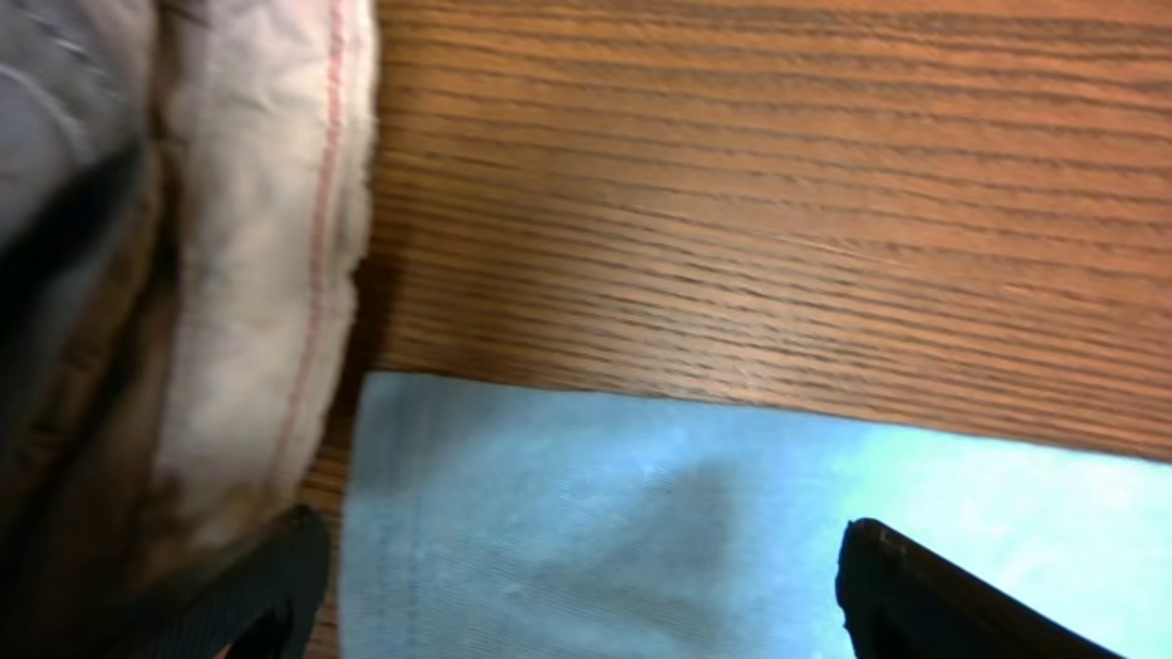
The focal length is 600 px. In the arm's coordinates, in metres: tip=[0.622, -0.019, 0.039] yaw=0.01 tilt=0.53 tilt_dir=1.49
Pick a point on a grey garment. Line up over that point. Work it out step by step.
Grey garment: pixel (583, 524)
Where the gripper would land: (575, 492)
Gap right in the image ≈ 0.002 m
Gap up in the image ≈ -0.007 m
Image right, in the arm's axes = (cos(yaw), sin(yaw)) = (cos(0.01), sin(0.01)) = (1.000, 0.010)
Image up, in the arm's axes = (-sin(yaw), cos(yaw)) = (-0.010, 1.000)
Move = gap right × image right + gap up × image up = 0.002 × (1.000, 0.010) + (-0.007) × (-0.010, 1.000) = (0.002, -0.007) m
Target = tip + move = (0.622, -0.019) + (0.002, -0.007) = (0.624, -0.026) m
Length of the move = √(0.002² + (-0.007)²) = 0.007 m
Lined up before moving (within 0.02 m)? 0.007 < 0.02, so yes
